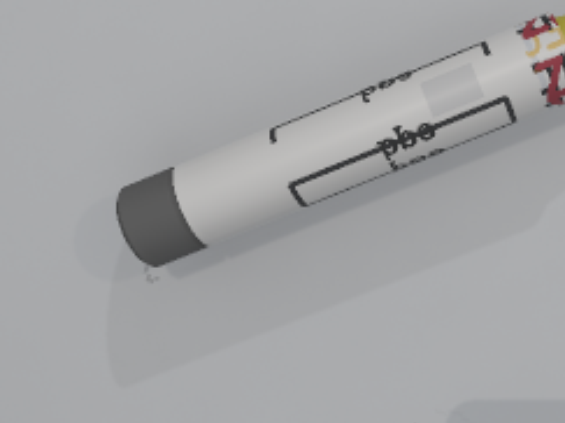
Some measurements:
front-most of the point at 461,63, the point at 449,380 ... the point at 461,63
range to the marker at 396,122 ... 5.9 inches
distance camera to the point at 315,386 ... 6.9 inches
the point at 470,266 depth value ... 6.6 inches
the point at 447,361 z distance from camera ... 6.7 inches
